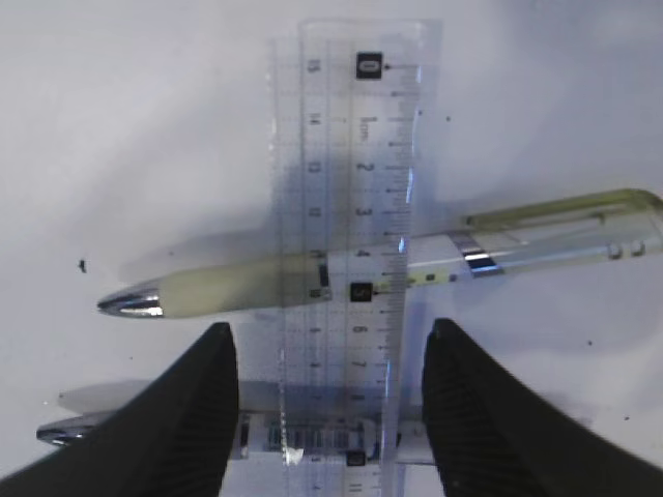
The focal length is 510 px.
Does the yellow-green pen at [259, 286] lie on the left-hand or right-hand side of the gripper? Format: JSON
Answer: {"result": "left"}
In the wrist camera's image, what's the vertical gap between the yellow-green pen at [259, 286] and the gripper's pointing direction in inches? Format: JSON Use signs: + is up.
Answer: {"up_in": 0.5}
